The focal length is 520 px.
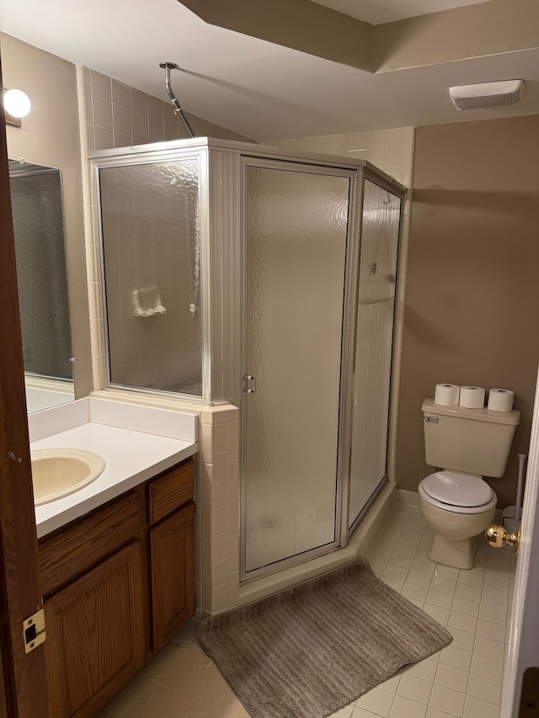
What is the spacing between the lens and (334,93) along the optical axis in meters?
2.28

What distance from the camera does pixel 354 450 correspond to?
8.68 feet

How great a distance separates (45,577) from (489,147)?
9.08 ft

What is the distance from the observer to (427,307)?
9.73 feet

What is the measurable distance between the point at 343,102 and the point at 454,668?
96.1 inches

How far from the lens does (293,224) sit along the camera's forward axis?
2176mm

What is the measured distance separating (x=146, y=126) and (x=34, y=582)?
2.04 metres

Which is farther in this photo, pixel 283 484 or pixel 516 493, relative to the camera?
pixel 516 493

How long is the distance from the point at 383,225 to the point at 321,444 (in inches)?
46.8

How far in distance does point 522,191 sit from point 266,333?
160 cm

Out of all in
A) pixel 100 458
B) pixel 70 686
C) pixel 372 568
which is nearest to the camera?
pixel 70 686

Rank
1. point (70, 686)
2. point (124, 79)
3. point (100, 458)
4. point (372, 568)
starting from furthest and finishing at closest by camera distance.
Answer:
point (372, 568), point (124, 79), point (100, 458), point (70, 686)

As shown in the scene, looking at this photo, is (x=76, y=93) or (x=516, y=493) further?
(x=516, y=493)

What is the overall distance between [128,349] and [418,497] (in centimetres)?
200

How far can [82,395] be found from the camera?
2.14 meters

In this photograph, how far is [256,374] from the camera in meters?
2.16

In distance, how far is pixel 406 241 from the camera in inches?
117

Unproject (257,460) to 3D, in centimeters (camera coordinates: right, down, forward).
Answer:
(-5, 44, 223)

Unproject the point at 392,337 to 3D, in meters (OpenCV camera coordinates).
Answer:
(0.73, -0.13, 3.08)

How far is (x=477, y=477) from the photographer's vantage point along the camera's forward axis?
8.98 ft

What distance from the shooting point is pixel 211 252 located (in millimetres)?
1907

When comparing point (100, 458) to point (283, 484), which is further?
point (283, 484)

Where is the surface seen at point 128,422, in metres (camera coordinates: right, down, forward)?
(-0.57, 0.26, 2.09)
